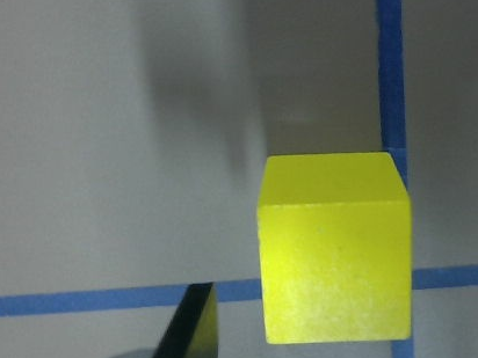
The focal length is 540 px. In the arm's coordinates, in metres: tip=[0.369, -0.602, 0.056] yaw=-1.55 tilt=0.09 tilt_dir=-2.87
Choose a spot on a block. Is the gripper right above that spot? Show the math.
Block: pixel (338, 260)
Where the gripper would land: (353, 270)
Offset right in the picture ≈ -0.005 m
Offset up in the picture ≈ 0.004 m
Picture right, in the arm's axes = (cos(yaw), sin(yaw)) = (cos(-1.55), sin(-1.55)) = (0.021, -1.000)
Picture up, in the arm's axes = (-sin(yaw), cos(yaw)) = (1.000, 0.021)
Move = offset right × picture right + offset up × picture up = -0.005 × (0.021, -1.000) + 0.004 × (1.000, 0.021) = (0.004, 0.005) m
Goal = tip + move = (0.369, -0.602) + (0.004, 0.005) = (0.373, -0.597) m
Length of the move = √(0.004² + 0.005²) = 0.006 m
Lined up (within 0.02 m)? 0.006 < 0.02, so yes
